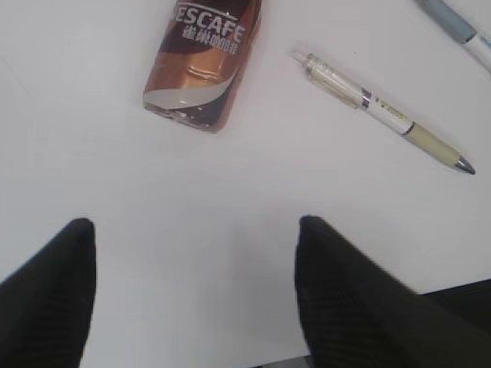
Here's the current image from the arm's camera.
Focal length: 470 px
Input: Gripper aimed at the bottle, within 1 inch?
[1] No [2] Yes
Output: [2] Yes
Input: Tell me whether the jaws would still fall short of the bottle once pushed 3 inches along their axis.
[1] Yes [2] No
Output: [1] Yes
